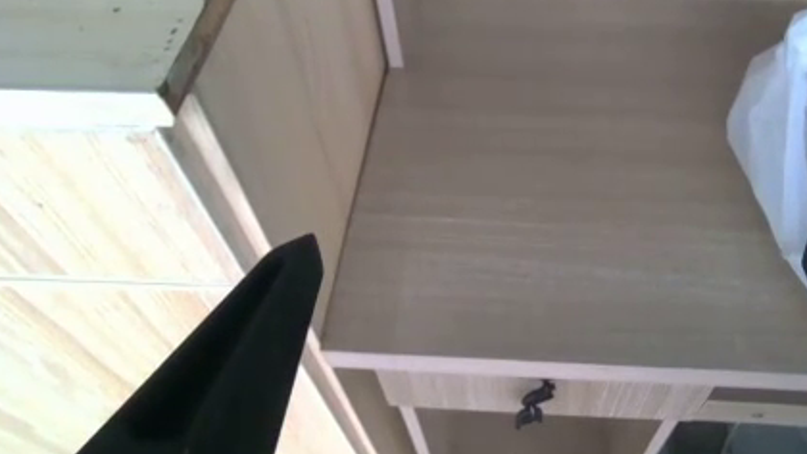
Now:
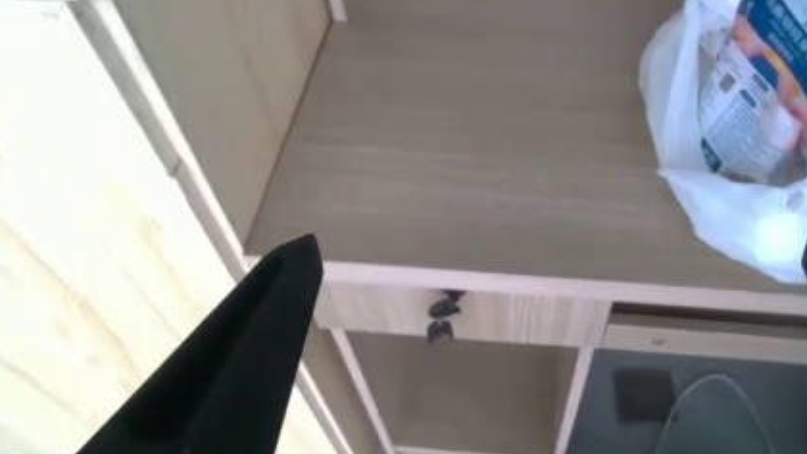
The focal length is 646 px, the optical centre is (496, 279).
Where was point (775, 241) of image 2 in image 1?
out of view
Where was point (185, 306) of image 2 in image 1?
hidden
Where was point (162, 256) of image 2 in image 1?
hidden
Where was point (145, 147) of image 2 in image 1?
[229, 262]
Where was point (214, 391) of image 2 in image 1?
on the gripper
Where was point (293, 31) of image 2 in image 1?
[357, 90]
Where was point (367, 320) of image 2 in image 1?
[443, 398]
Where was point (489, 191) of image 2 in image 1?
[580, 266]
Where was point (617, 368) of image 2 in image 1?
hidden
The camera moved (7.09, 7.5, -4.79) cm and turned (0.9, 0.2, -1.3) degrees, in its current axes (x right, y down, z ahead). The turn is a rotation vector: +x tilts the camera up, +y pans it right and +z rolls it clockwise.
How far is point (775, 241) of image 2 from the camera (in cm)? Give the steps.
Match in image 1: out of view, so can't triangulate
Depth: about 43.8 cm
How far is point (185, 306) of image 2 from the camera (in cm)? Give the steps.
Match in image 1: hidden, so can't triangulate
Depth: about 56.1 cm
